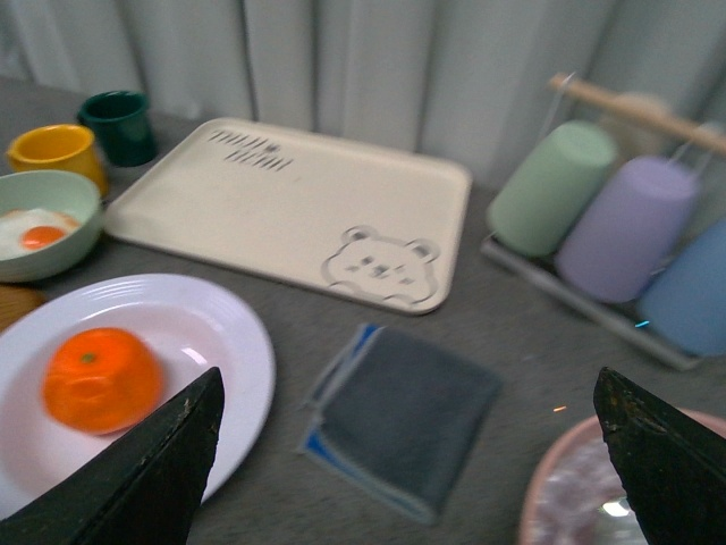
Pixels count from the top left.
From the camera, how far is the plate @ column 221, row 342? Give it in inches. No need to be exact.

15 in

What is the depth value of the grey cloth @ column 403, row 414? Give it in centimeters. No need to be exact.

35 cm

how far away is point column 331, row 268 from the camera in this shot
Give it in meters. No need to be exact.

0.47 m

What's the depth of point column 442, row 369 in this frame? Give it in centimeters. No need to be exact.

37 cm

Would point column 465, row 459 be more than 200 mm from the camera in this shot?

Yes

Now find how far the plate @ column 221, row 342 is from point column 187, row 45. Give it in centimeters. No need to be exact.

44 cm

